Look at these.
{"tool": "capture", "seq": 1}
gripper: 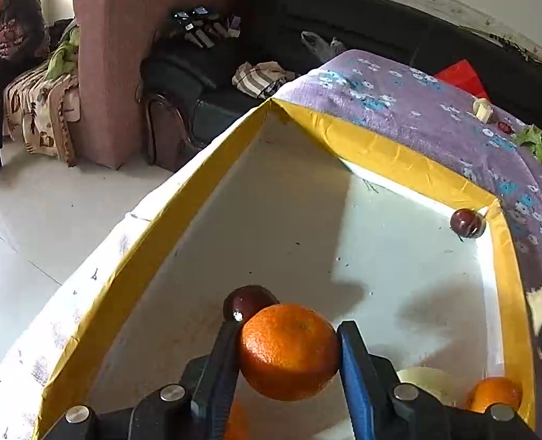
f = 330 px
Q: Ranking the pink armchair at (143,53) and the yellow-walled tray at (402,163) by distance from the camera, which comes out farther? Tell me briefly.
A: The pink armchair.
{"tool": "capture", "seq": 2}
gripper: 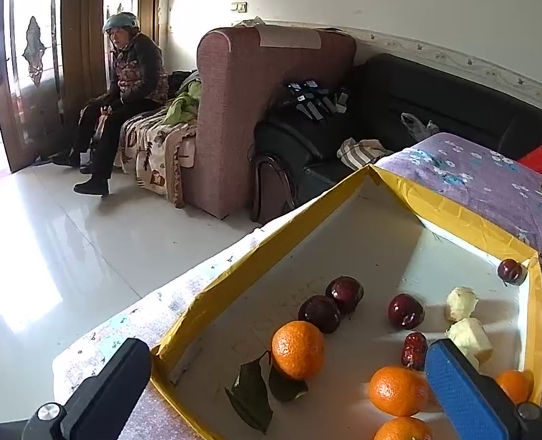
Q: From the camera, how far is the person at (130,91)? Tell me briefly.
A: Somewhere near 71.5 inches.
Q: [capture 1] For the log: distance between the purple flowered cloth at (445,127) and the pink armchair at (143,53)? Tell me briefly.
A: Estimated: 44.0 inches.
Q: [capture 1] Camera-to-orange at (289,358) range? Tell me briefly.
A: Its depth is about 3.5 inches.
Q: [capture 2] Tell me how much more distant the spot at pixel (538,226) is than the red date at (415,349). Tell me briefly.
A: My estimate is 7.7 inches.
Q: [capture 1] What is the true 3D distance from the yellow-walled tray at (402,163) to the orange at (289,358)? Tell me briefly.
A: That's roughly 8.7 inches.
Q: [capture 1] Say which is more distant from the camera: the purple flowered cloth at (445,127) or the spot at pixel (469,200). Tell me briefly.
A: I'd go with the purple flowered cloth at (445,127).
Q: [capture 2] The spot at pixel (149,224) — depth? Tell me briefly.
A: Maybe 61.3 inches.
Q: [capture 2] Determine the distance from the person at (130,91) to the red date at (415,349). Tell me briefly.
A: I get 83.0 inches.
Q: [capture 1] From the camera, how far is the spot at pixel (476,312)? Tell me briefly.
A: That's 7.8 inches.
